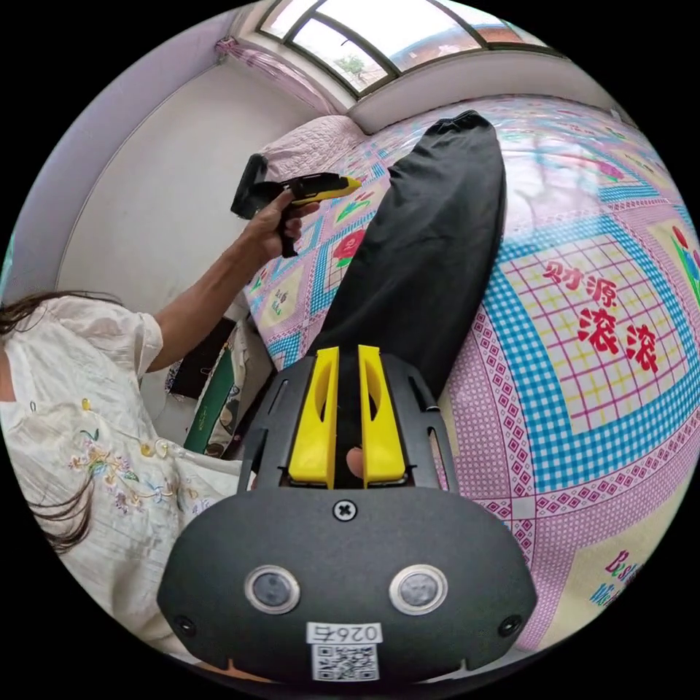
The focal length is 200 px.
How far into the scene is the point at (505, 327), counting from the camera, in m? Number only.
0.163
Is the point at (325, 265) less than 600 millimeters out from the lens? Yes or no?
Yes
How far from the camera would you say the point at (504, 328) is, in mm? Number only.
163
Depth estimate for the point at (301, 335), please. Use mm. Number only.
396
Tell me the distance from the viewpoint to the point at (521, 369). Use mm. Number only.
141
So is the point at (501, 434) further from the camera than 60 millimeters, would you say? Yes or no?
Yes
